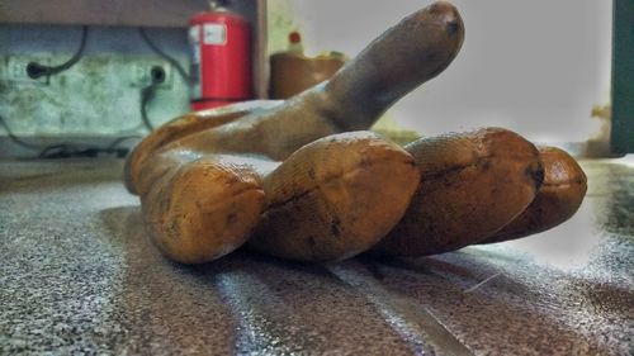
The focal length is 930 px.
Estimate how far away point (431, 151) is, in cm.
145.3
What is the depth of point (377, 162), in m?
1.388
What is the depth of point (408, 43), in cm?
156.9
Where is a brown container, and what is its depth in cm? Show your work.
Position in the image: (299, 72)
Edge pixels: (270, 81), (344, 58)
Apparent size = √((344 - 270)² + (81 - 58)²) = 77 px
True size ≈ 23.9 cm
Depth = focal length × true size / apparent size = 930 × 23.9 / 77 = 288.7 cm
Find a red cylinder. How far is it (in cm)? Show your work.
Position in the image: (219, 58)
Edge pixels: (219, 8), (219, 105)
Apparent size = 105 - 8 = 97 px
True size ≈ 30.0 cm
Depth = focal length × true size / apparent size = 930 × 30.0 / 97 = 287.6 cm
